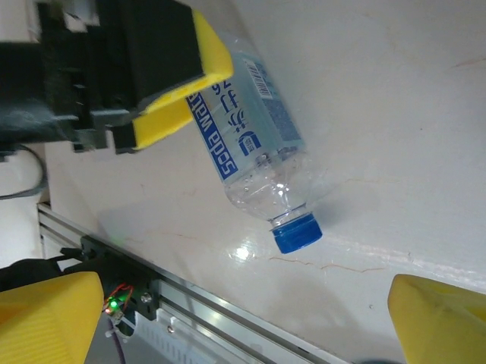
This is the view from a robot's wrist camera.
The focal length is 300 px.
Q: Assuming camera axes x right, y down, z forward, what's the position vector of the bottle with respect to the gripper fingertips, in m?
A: 0.006, -0.062, 0.099
